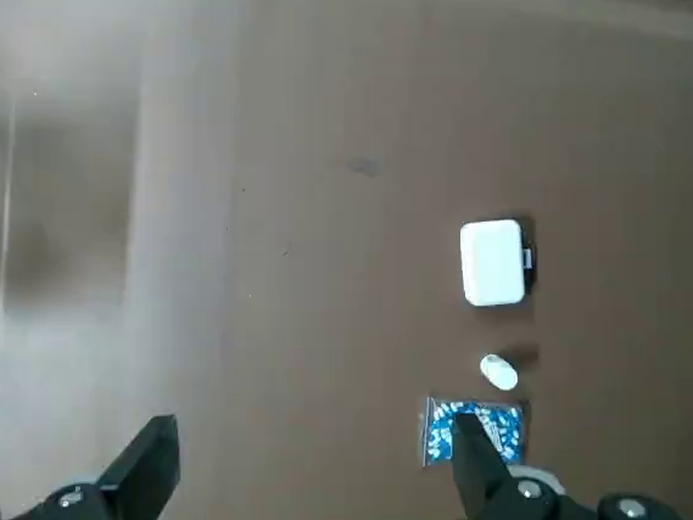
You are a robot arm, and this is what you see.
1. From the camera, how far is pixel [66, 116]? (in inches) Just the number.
24.1
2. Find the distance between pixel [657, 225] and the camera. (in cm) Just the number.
64.2
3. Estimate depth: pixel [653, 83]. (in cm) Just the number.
63.0
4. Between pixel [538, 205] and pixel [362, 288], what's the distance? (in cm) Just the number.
26.4
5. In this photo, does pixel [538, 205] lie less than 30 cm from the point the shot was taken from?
nope
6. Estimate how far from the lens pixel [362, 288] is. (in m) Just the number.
0.637
